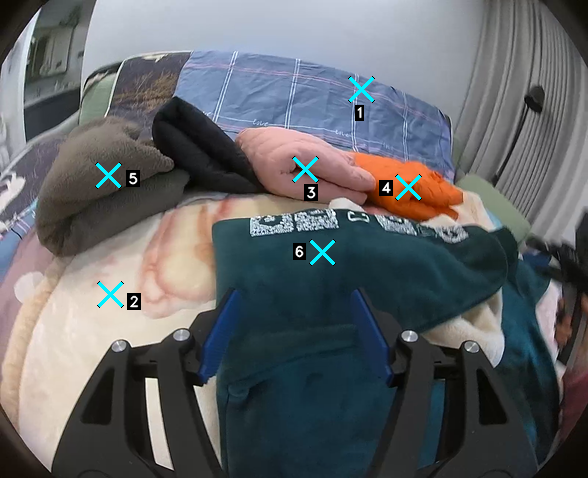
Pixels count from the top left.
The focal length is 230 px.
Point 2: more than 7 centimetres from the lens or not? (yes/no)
yes
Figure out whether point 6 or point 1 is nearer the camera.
point 6
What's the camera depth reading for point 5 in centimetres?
21.0 centimetres
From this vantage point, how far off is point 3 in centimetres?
35.5 centimetres
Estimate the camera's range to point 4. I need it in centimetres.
38.6 centimetres
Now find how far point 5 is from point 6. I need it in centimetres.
28.3 centimetres
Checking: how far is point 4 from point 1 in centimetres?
87.8 centimetres
